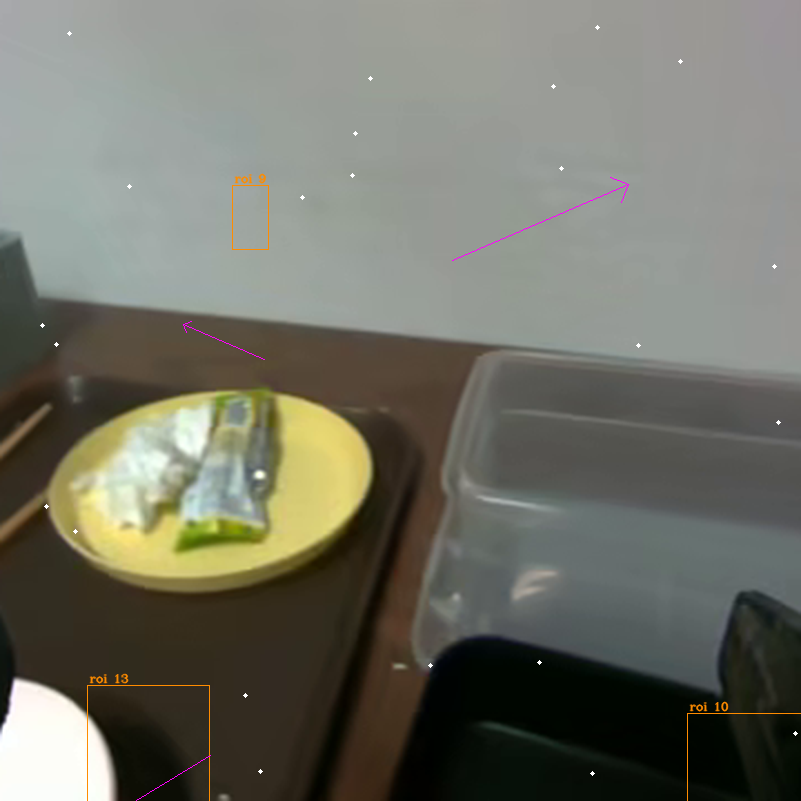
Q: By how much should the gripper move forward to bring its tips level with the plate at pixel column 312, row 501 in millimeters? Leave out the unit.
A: 284
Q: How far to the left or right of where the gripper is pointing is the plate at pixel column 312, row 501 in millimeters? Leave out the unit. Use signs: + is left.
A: 25
